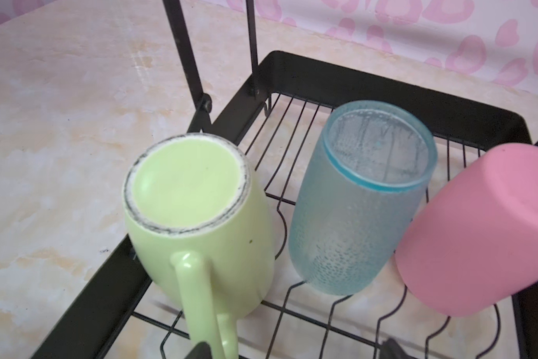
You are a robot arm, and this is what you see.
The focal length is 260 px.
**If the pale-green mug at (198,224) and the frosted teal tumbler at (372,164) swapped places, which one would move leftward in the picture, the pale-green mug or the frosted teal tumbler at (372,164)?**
the frosted teal tumbler

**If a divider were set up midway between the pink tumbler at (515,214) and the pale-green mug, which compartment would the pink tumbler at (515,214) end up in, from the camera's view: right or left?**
right

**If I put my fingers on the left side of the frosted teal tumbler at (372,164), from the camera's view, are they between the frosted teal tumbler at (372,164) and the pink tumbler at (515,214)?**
no

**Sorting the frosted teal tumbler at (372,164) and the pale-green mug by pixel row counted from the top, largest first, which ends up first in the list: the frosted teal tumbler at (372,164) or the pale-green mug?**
the pale-green mug

